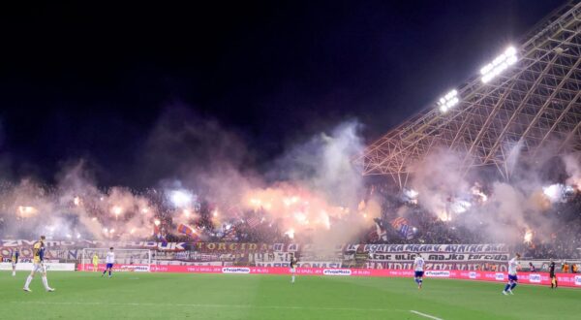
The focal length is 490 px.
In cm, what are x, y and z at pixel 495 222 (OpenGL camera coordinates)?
(2340, -714, -5653)

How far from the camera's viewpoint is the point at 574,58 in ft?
136

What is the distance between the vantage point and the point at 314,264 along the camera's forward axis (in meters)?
55.4

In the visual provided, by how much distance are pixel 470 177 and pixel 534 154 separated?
37.6 ft

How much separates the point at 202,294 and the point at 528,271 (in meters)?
33.5

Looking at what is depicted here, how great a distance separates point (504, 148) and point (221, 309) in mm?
49372

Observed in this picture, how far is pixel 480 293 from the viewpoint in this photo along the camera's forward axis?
26.1 metres

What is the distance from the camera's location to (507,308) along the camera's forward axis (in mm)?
17906

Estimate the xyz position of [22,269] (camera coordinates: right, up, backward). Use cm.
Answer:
(-2635, -1072, -4869)

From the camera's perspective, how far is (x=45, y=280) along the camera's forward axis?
786 inches

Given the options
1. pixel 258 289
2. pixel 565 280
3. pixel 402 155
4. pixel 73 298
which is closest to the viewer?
pixel 73 298

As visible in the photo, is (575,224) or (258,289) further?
(575,224)

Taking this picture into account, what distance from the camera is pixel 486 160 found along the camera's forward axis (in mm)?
57125

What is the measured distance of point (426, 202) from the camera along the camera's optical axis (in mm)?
68938

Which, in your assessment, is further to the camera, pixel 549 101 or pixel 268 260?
pixel 268 260

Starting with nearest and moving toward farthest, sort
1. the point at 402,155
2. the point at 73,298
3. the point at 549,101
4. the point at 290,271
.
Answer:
the point at 73,298 → the point at 549,101 → the point at 290,271 → the point at 402,155

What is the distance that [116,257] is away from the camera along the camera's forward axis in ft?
184

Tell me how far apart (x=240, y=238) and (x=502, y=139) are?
112 ft

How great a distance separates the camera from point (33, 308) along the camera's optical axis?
44.8ft

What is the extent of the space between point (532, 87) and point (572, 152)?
16.5m

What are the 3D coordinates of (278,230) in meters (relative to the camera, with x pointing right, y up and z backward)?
(-1.67, -9.67, -68.12)

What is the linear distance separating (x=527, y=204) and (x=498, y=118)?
11.6 metres

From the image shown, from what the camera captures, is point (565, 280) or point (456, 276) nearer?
point (565, 280)
